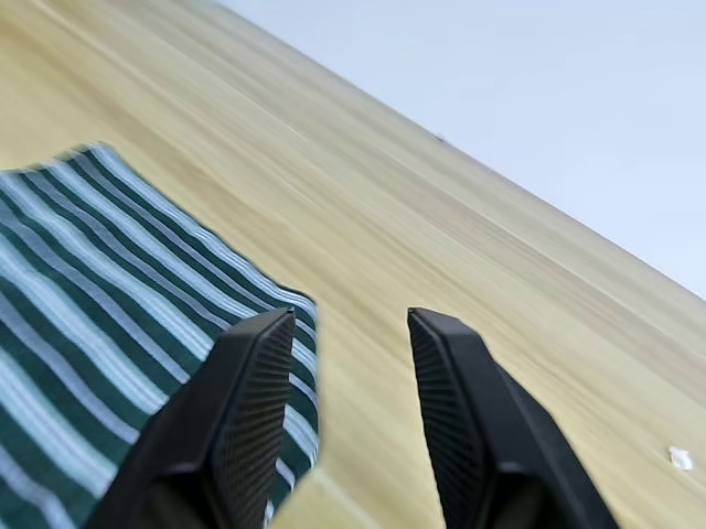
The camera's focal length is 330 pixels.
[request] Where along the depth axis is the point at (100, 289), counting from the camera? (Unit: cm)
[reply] ~19.3 cm
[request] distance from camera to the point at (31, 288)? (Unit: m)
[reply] ~0.178 m
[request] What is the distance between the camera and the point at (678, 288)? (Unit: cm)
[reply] ~56.1 cm
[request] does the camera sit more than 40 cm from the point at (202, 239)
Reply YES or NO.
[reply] NO
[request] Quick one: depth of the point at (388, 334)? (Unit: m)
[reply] ~0.257 m
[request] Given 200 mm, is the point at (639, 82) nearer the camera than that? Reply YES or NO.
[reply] NO
